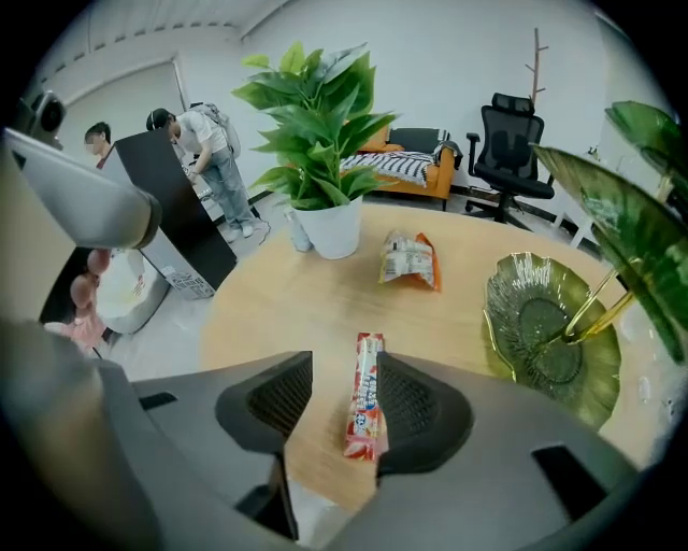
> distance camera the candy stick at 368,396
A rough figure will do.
12 centimetres, roughly.
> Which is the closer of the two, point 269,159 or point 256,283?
Point 256,283, by the look of it.
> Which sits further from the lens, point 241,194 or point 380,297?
That's point 241,194.
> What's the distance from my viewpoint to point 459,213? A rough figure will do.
Looks like 117 centimetres.
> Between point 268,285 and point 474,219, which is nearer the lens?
Point 268,285 is closer.
